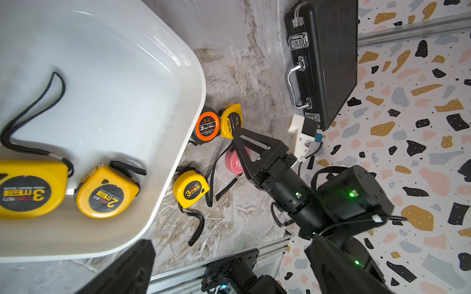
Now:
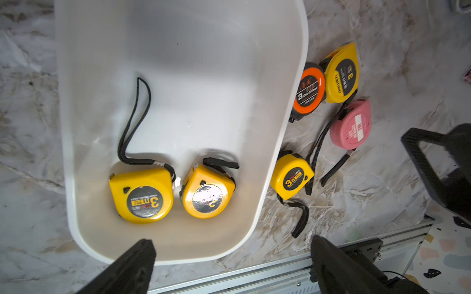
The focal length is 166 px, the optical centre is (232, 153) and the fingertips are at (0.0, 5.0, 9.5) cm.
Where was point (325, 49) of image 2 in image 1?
[225, 102]
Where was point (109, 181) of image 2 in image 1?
out of view
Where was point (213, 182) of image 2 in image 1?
[116, 183]
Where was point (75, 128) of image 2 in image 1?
out of view
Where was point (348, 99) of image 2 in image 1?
[235, 138]
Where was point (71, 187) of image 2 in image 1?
out of view
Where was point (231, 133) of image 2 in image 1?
[143, 144]
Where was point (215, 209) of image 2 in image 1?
[114, 210]
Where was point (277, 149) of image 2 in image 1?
[176, 162]
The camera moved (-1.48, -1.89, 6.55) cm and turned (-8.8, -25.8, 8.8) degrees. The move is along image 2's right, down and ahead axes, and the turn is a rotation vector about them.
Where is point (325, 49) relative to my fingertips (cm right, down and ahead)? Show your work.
Same point in image 1: (225, 102)
Lens distortion: small
Without the rotation = (225, 102) rotated by (8.8, 25.8, -8.8) degrees = (294, 62)
Shift in x = 294 - 325 = -31 px
Pixels from centre = 294 - 232 = 62 px
Depth = (focal length * move right - pixels from centre * move ahead) / shift = (166 * (-1.48) - 62 * 6.55) / (-31) = (-245.68 - 406.1) / (-31) = -651.78 / (-31) = 21.0 cm
Right of the camera ≈ 11.8 cm
Down from the camera ≈ -12.4 cm
Offset = (right, down, depth) - fingertips = (11.8, -12.4, 21.0) - (0.0, 5.0, 9.5) = (11.8, -17.4, 11.5) cm
Between the fingers? no
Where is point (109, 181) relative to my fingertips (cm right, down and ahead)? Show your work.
Same point in image 1: out of view, so can't triangulate
Depth by eye ≈ 17.5 cm
Right of the camera ≈ -13.1 cm
Down from the camera ≈ 2.8 cm
Offset = (right, down, depth) - fingertips = (-13.1, 2.8, 17.5) - (0.0, 5.0, 9.5) = (-13.1, -2.2, 8.0) cm
Between the fingers? no
